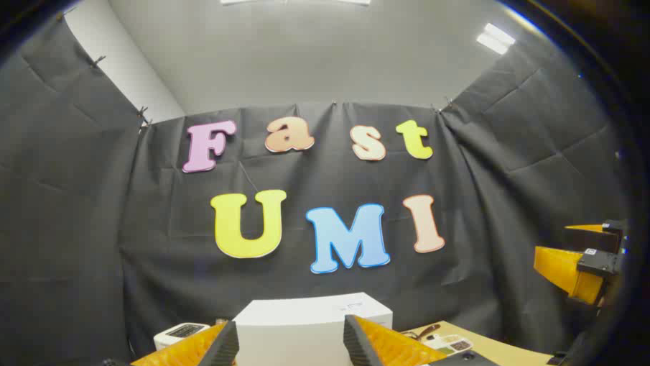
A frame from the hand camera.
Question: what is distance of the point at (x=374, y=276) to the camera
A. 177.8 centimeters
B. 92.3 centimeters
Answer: B

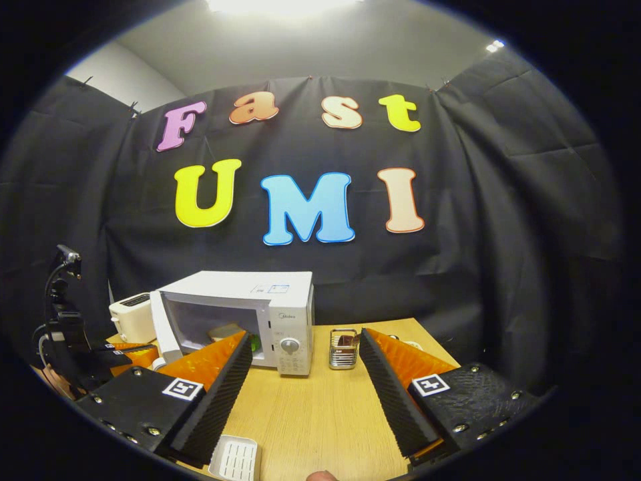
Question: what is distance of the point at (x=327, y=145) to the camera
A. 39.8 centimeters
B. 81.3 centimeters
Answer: B

